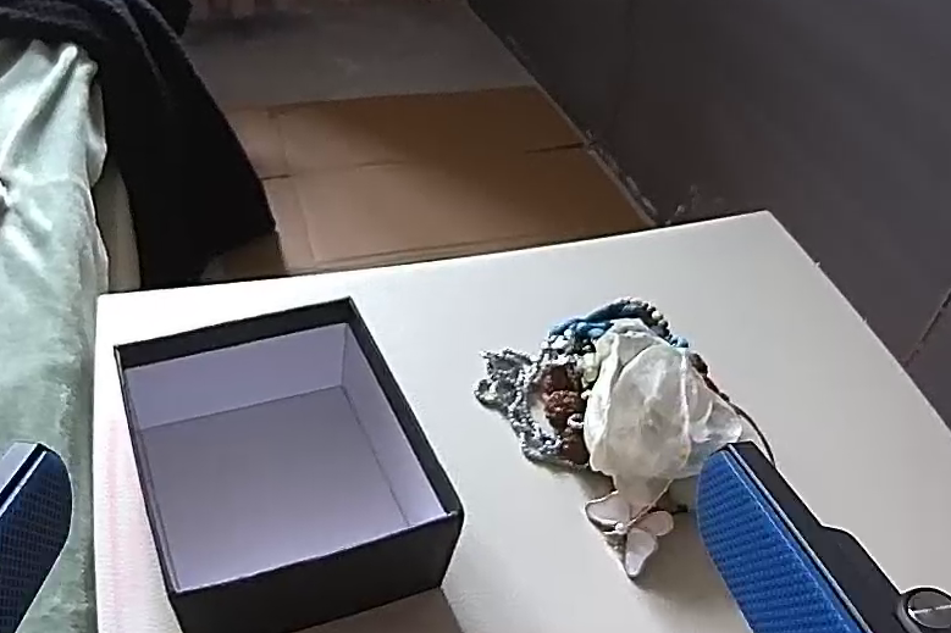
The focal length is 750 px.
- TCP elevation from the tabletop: 17 centimetres
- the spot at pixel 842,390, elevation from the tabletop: 0 centimetres
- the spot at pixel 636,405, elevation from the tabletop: 5 centimetres
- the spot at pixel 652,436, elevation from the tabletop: 4 centimetres
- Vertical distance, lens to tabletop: 28 centimetres
